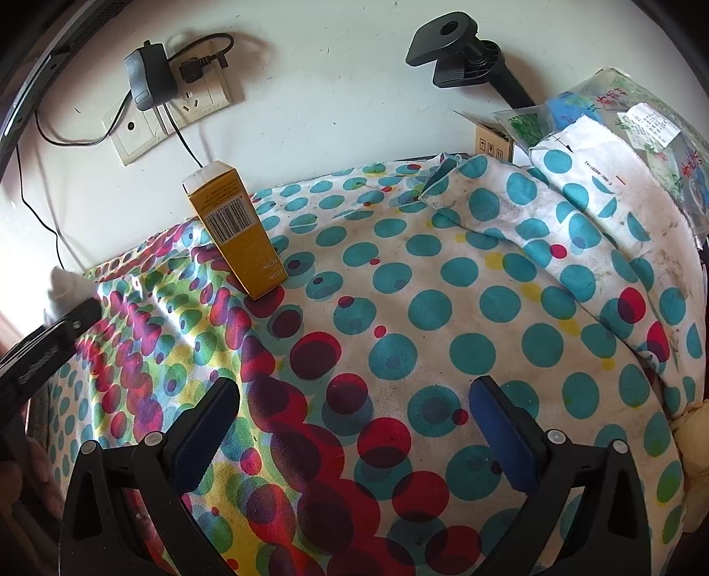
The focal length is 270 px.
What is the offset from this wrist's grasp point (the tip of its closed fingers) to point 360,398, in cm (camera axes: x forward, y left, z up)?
(-0.8, -0.2, -0.9)

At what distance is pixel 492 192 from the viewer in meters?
0.163

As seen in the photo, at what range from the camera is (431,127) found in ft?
0.823

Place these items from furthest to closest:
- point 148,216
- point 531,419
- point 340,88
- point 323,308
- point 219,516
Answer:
point 148,216, point 340,88, point 323,308, point 219,516, point 531,419

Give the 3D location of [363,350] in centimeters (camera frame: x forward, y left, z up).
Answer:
(13.8, -0.5, -2.5)

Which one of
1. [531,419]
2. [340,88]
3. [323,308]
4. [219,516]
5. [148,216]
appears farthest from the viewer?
[148,216]

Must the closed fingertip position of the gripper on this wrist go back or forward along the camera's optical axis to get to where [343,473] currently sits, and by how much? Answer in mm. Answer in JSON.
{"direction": "back", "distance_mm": 29}

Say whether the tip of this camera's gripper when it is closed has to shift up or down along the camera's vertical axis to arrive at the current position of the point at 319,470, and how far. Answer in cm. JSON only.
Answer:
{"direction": "down", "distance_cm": 3.6}

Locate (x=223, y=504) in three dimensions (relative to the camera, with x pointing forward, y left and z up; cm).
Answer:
(9.6, 6.5, -10.0)

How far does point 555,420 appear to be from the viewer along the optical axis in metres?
0.090

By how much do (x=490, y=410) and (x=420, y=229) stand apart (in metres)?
0.136

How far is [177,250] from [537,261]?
0.336 m

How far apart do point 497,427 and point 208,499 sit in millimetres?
139

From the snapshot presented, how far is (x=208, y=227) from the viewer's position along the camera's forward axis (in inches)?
5.07

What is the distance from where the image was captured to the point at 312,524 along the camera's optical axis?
0.084 meters

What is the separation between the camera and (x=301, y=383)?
0.435 feet

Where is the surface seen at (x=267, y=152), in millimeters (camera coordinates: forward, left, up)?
(263, 97, 166)

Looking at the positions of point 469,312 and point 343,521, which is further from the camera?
point 469,312

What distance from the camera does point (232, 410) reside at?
101 millimetres

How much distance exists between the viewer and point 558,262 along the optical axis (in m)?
0.126

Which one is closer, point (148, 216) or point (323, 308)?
point (323, 308)

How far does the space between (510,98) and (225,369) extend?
333mm

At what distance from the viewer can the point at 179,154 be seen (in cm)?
24.0

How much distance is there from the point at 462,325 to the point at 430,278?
0.122ft

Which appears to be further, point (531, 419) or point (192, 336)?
point (192, 336)

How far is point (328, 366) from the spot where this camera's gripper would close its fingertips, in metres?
0.016
